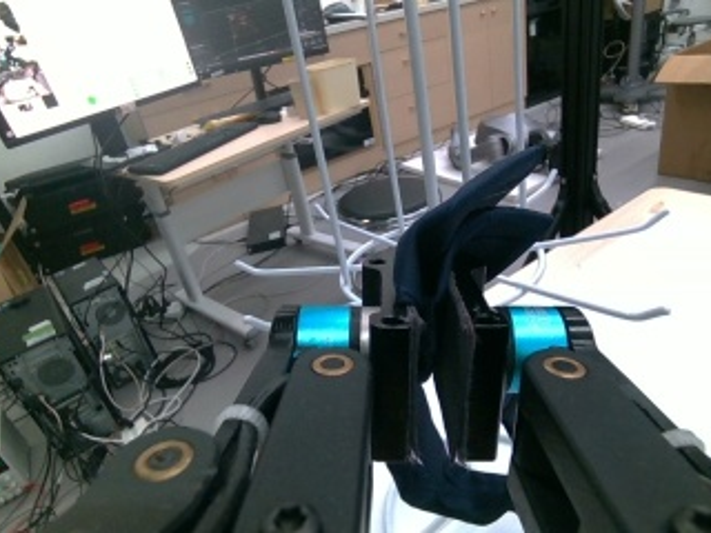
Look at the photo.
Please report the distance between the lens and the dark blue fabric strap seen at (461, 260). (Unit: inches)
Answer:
around 4.8 in
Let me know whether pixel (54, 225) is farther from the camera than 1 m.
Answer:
yes
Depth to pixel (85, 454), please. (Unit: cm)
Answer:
around 132.3 cm
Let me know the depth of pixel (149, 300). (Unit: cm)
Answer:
around 198.5 cm
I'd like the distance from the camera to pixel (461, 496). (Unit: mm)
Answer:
around 107 mm
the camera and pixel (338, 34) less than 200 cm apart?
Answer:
no
